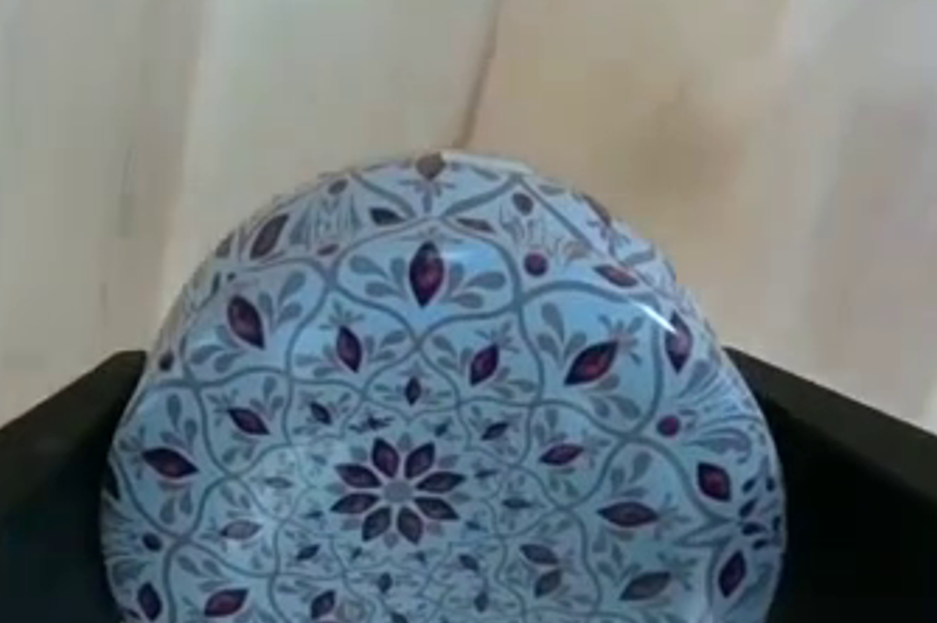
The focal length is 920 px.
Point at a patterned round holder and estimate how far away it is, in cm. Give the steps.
Position in the image: (447, 534)
Edge pixels: (113, 453), (772, 453)
Size in pixels = 772 - 113 = 659 px
True size ≈ 5.9 cm
Depth = focal length · true size / size in pixels = 920 · 5.9 / 659 = 8.2 cm
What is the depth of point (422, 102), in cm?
14.5
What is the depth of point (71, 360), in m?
0.16
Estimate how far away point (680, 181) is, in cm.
14.6
